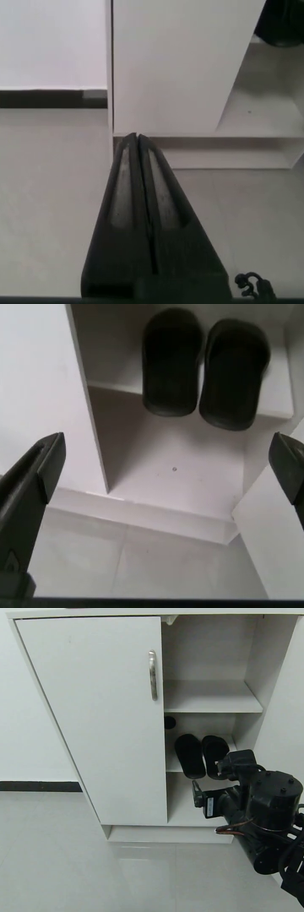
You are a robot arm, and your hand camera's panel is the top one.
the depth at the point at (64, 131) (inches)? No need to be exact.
34 in
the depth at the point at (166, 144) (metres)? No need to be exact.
0.83 m
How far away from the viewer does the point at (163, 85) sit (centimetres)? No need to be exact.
58 cm
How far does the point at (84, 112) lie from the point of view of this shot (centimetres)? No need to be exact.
92 cm
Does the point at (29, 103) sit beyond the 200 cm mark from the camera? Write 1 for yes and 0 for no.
0
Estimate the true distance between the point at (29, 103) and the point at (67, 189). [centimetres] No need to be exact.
36 cm
